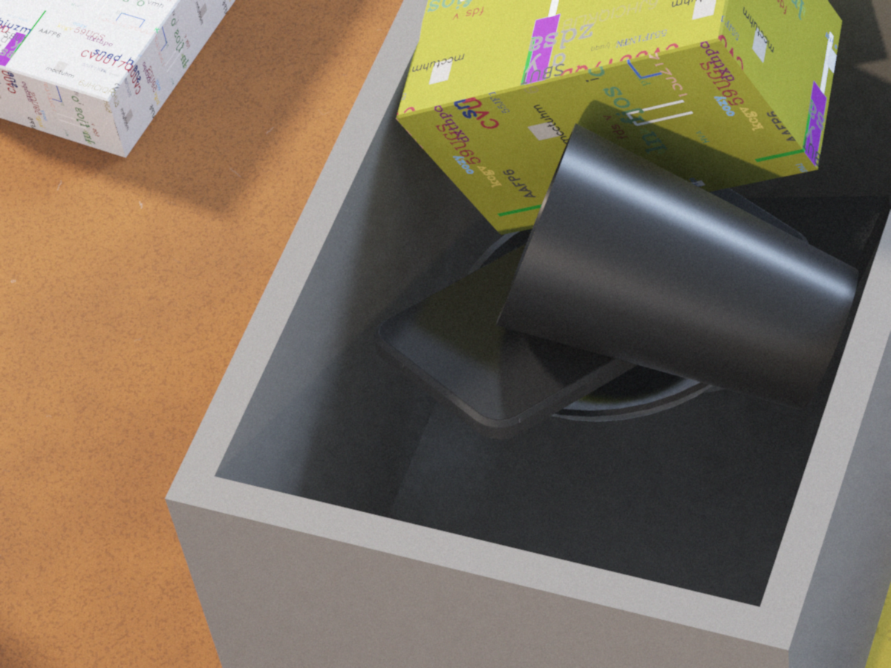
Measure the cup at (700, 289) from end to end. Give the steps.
Actual size ≈ 10.5 cm
Opposite edges: (534, 223), (836, 344)
Size in the image = √((836 - 534)² + (344 - 223)²) = 325 px
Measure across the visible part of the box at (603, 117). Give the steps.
Actual size ≈ 14.6 cm
Opposite edges: (396, 117), (826, 117)
Size in the image = 826 - 396 = 430 px
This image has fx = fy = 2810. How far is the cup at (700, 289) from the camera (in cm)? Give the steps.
Depth = focal length × actual size / size in the image = 2810 × 10.5 / 325 = 90.8 cm
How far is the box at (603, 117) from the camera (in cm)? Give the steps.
Depth = focal length × actual size / size in the image = 2810 × 14.6 / 430 = 95.4 cm
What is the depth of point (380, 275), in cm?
99.5
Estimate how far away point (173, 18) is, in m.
1.192
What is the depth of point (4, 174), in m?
1.193
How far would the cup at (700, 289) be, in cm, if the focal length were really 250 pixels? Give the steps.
Depth = focal length × actual size / size in the image = 250 × 10.5 / 325 = 8.1 cm
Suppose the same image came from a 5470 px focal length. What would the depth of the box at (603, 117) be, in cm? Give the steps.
Depth = focal length × actual size / size in the image = 5470 × 14.6 / 430 = 185.7 cm
